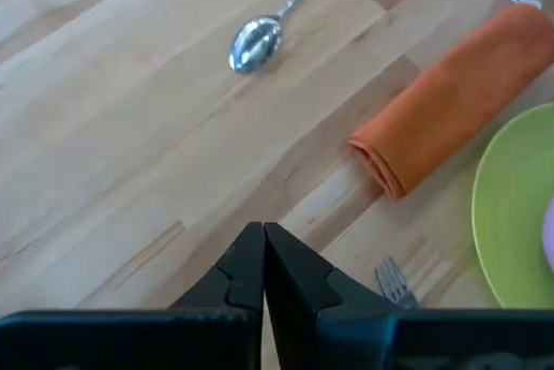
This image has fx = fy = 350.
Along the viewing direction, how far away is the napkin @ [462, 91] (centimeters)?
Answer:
The napkin @ [462, 91] lies at roughly 32.8 centimeters from the camera.
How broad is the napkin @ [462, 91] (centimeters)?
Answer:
Measured across, the napkin @ [462, 91] comes to 7.3 centimeters.
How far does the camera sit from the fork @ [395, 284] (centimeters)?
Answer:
The estimated depth of the fork @ [395, 284] from the camera is 30.8 centimeters.
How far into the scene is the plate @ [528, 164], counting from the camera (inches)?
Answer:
The camera is separated from the plate @ [528, 164] by 13.4 inches.
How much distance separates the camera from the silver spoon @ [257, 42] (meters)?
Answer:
The silver spoon @ [257, 42] lies at roughly 0.328 meters from the camera.
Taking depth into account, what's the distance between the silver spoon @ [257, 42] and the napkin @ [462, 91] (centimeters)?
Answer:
The estimated distance from the napkin @ [462, 91] to the silver spoon @ [257, 42] is 20.1 centimeters.
